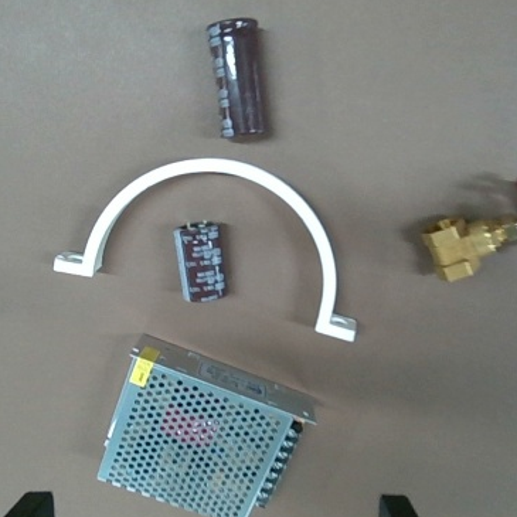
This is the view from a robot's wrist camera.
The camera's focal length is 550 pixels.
[request] How long is the dark electrolytic capacitor at pixel (233, 37) in actual size, in cm? Leave out the unit.
[reply] 6.1
